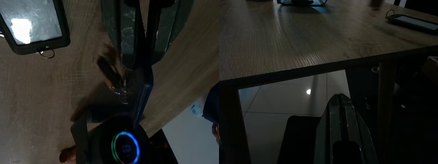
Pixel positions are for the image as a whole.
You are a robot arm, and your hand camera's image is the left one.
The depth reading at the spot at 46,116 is 39.5 centimetres.
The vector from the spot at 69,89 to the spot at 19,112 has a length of 10.7 centimetres.
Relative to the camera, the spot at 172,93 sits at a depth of 49.8 centimetres.
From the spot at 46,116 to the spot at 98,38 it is 22.5 centimetres.
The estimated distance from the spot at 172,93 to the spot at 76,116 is 26.5 centimetres.
